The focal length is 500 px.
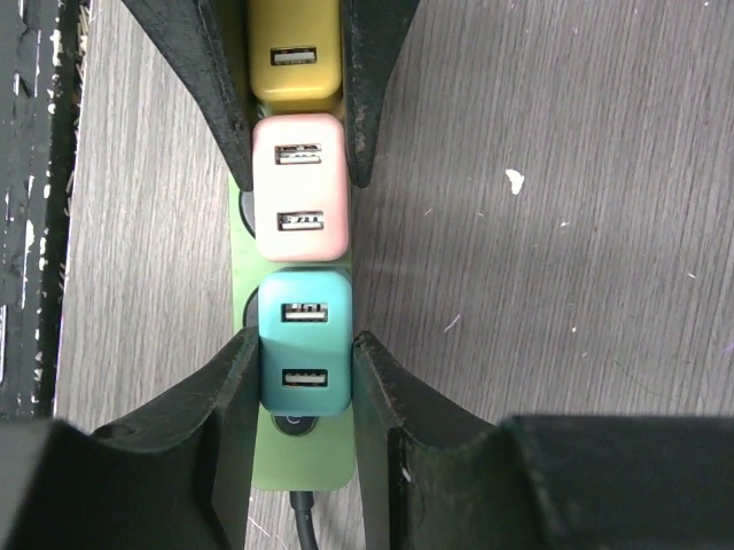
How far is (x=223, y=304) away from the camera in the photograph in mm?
215

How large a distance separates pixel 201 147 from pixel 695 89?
20.2cm

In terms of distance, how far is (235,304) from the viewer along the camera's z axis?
0.17m

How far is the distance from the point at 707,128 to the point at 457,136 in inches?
3.85

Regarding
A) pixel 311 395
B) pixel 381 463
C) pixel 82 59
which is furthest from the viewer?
pixel 82 59

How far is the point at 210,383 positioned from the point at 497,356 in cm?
15.1

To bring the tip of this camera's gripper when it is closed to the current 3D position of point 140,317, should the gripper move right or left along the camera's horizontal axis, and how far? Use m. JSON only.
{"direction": "left", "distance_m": 0.084}

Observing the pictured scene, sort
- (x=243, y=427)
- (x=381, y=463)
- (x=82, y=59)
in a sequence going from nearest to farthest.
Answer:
(x=381, y=463) → (x=243, y=427) → (x=82, y=59)

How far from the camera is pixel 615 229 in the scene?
21.5cm

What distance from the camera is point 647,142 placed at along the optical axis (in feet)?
0.69

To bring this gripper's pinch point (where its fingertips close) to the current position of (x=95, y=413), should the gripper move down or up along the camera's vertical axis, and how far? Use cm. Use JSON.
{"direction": "down", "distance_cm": 4.5}

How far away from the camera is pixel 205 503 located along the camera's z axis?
6.7cm

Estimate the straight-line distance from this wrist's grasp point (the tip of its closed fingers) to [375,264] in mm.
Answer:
75

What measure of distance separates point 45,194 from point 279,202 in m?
0.14

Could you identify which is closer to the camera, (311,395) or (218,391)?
(218,391)

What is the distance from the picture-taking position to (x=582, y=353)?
0.22m

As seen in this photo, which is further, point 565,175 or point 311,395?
point 565,175

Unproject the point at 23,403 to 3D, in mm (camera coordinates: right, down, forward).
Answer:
(-163, 61, 217)

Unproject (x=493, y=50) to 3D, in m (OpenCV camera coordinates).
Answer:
(0.051, -0.091, 0.208)

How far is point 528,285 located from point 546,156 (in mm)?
54

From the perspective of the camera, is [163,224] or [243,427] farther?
[163,224]

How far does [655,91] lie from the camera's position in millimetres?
210

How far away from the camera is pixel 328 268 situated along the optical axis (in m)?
0.14

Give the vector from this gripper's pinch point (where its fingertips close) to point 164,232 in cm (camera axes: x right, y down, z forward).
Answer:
(-7.1, -3.9, 6.4)

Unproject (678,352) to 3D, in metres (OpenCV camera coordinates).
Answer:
(0.129, 0.032, 0.220)

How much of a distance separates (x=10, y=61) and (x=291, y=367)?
0.644ft

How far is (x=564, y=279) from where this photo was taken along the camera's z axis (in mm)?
216
